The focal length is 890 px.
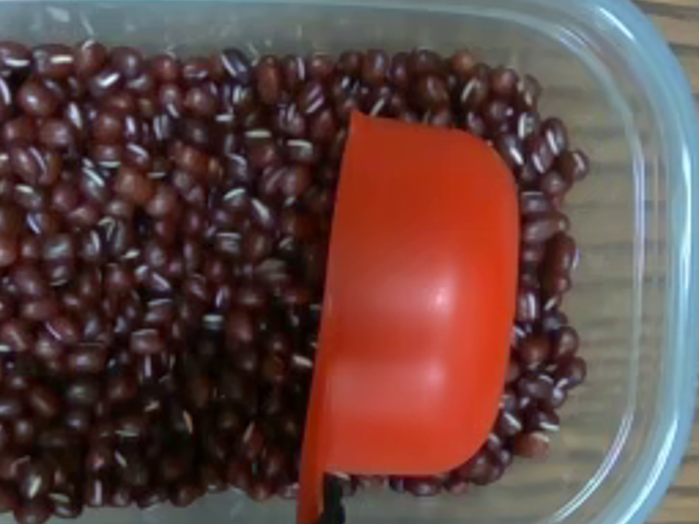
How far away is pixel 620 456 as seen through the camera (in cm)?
16.6

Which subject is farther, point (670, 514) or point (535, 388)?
point (670, 514)

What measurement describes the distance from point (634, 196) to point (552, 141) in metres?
0.021

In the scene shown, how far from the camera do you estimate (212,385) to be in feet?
0.605

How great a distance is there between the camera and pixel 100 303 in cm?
17.9

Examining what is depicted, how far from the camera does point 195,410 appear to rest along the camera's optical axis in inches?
7.23

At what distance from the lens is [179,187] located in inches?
7.21

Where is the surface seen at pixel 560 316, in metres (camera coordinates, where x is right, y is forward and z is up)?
(0.044, 0.187, -0.012)

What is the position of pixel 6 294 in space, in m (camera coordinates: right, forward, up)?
(-0.066, 0.171, -0.006)

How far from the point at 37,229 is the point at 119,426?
0.140 ft

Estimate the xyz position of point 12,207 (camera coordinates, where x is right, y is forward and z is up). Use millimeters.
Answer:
(-64, 169, 10)

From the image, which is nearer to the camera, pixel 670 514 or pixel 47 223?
pixel 47 223

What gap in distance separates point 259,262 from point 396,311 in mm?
56

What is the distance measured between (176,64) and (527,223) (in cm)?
7.7

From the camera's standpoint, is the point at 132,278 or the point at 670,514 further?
the point at 670,514

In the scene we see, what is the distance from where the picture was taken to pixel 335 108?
0.181 m

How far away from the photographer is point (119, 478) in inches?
6.98

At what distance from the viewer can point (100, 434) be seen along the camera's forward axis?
179 mm

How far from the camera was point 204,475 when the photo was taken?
184 mm

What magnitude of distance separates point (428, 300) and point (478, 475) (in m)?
0.063

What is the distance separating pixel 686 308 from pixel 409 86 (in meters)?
0.068
